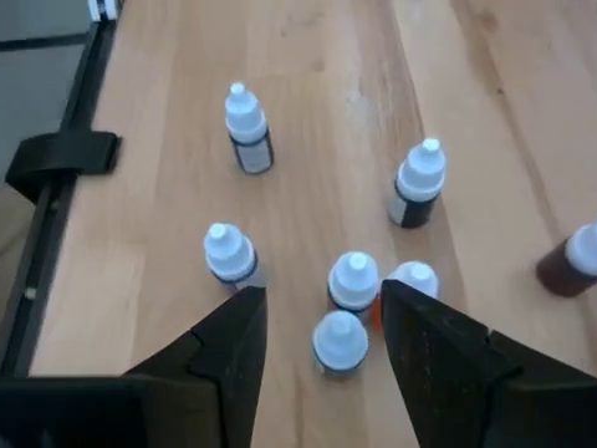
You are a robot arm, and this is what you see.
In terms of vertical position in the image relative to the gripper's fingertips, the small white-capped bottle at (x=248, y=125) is further up.
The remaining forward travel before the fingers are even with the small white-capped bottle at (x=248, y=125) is 0.085 m.
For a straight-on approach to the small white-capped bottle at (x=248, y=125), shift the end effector 0.028 m left and 0.035 m up.
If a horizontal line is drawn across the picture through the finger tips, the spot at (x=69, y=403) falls below it.
